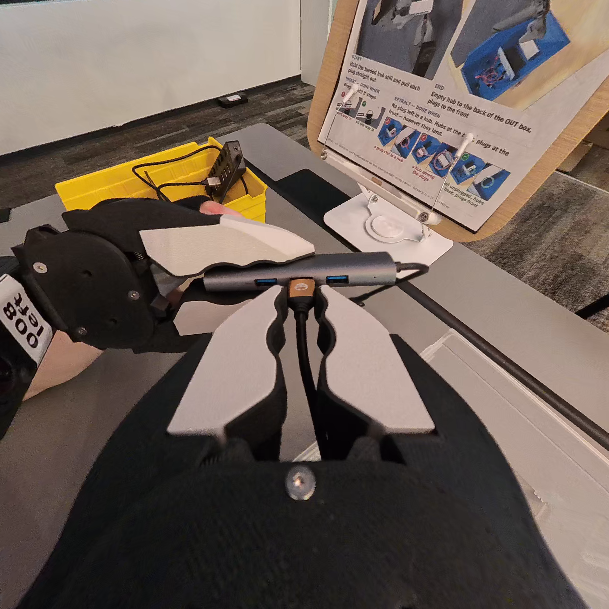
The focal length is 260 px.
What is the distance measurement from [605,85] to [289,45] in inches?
140.94

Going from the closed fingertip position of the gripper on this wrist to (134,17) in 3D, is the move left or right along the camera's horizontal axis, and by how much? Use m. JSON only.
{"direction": "left", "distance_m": 1.268}

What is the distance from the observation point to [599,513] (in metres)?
0.239

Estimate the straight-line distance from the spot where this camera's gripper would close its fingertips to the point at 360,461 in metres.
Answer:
0.099

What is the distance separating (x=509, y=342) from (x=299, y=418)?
33.4cm

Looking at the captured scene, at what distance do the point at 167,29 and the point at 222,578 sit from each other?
320.6cm

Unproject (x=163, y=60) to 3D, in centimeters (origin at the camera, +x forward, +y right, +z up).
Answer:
(214.7, -118.2, 204.9)

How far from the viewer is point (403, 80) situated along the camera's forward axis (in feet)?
1.024

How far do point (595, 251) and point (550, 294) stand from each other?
52.8 cm

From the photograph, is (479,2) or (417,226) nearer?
(479,2)

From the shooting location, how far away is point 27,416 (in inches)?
12.66

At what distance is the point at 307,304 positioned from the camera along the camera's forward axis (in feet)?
0.434

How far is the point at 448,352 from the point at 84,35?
3.012 metres

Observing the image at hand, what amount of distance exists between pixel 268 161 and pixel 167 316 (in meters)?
0.615

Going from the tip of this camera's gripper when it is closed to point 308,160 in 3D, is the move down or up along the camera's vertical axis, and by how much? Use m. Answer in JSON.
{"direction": "up", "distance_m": 0.364}

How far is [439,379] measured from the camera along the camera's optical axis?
77mm

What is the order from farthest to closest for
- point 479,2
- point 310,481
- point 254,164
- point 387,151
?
point 254,164 > point 387,151 > point 479,2 > point 310,481

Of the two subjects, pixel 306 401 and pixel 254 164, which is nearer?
pixel 306 401

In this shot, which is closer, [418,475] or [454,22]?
[418,475]

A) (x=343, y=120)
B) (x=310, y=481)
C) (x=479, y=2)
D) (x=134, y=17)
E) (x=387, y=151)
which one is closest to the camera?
(x=310, y=481)

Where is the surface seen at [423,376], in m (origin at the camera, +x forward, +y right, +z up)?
(0.078, 0.036, -0.022)

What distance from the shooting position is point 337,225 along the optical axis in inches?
20.39

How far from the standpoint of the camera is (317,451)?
0.774 ft

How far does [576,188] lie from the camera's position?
6.060 feet

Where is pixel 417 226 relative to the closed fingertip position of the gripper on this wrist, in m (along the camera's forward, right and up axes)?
(0.366, 0.227, 0.148)

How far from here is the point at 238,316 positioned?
0.105 meters

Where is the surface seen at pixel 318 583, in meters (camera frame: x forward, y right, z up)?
(0.039, 0.002, -0.042)
